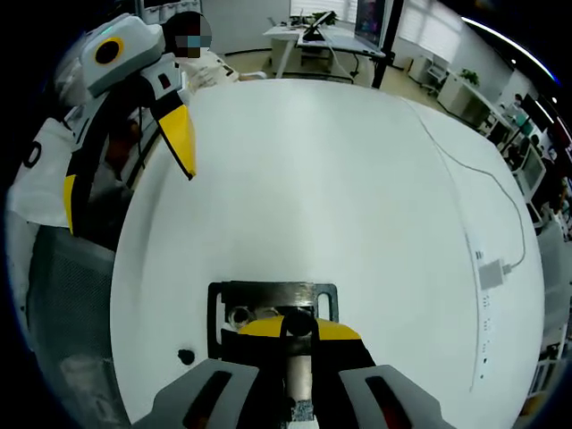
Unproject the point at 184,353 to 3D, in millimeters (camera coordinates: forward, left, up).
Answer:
(147, 119, -136)

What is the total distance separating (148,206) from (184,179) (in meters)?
0.072

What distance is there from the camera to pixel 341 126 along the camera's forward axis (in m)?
0.304

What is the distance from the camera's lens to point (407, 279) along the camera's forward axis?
0.198 metres

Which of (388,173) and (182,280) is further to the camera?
(388,173)

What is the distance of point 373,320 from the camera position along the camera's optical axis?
0.587 ft

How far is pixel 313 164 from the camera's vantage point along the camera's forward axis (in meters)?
0.260

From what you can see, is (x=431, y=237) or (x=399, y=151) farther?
(x=399, y=151)

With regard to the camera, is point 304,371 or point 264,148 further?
point 264,148

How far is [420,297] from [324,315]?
12.7 cm

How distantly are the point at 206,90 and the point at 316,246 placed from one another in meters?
0.496

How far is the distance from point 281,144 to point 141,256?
0.864 feet

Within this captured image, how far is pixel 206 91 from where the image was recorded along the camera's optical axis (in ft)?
1.205

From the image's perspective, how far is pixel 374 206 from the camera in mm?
237

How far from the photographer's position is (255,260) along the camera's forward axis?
20.2cm

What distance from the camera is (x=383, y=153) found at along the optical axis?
28.2cm

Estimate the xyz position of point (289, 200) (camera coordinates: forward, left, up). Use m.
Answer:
(0.234, 0.007, 0.034)

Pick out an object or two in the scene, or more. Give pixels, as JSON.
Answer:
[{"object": "small dark-grey rubber stopper", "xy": [299, 324]}]
